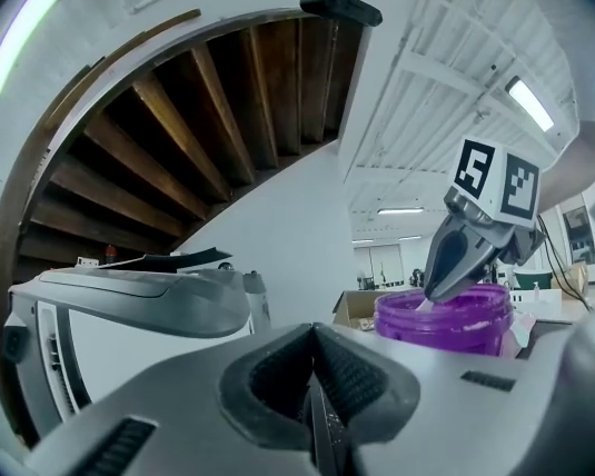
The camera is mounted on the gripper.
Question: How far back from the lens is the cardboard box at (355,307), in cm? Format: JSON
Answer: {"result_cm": 95.1}

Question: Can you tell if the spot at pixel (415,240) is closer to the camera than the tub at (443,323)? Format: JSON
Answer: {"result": false}

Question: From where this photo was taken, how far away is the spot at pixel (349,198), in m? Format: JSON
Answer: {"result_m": 3.231}

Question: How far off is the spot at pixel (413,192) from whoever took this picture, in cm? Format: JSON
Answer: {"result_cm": 298.4}

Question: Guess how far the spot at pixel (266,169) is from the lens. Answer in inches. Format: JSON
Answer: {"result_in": 61.4}

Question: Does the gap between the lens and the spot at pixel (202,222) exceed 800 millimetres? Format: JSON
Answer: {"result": true}

